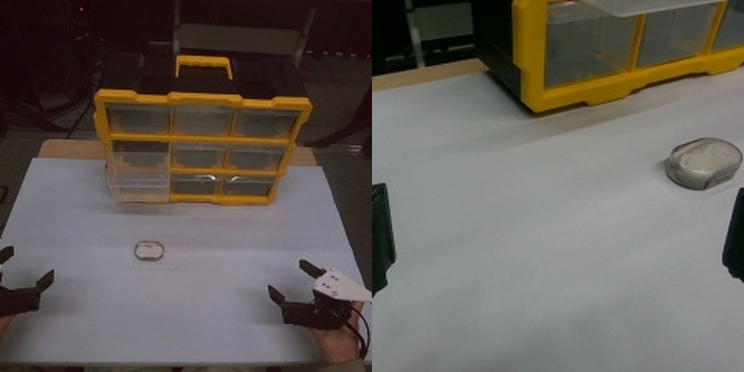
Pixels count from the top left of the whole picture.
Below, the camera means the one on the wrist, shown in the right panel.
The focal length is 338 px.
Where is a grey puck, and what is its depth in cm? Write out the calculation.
Position in the image: (704, 161)
Edge pixels: (666, 175), (740, 151)
Span in the image = √((740 - 666)² + (175 - 151)²) = 78 px
True span ≈ 6.6 cm
Depth = focal length × true span / span in the image = 338 × 6.6 / 78 = 28.6 cm
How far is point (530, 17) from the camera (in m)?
0.281
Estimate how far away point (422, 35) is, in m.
1.580
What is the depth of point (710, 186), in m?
0.271
